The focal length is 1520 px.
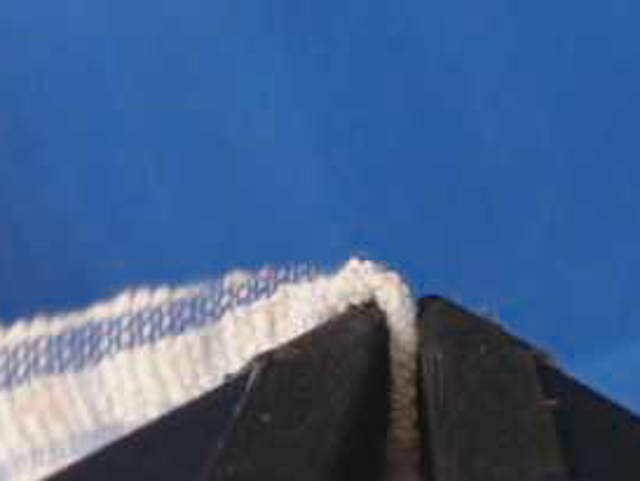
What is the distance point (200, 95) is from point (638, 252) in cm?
10.7

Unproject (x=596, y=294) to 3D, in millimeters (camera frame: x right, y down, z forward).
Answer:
(63, 12, 346)

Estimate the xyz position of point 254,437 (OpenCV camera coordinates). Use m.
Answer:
(-0.004, 0.013, 0.103)

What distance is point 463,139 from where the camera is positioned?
1.154 feet

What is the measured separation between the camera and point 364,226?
0.345 metres

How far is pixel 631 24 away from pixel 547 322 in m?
0.077

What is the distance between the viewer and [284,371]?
0.122 m

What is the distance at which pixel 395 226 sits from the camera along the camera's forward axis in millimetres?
345

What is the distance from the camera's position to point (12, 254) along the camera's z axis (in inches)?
13.32

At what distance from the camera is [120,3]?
354 mm

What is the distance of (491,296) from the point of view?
13.53 inches

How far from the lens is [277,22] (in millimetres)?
355

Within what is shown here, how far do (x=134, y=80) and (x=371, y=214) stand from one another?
0.202 ft

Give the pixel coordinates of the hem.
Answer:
(26, 355)

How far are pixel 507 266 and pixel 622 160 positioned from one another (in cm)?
3.8
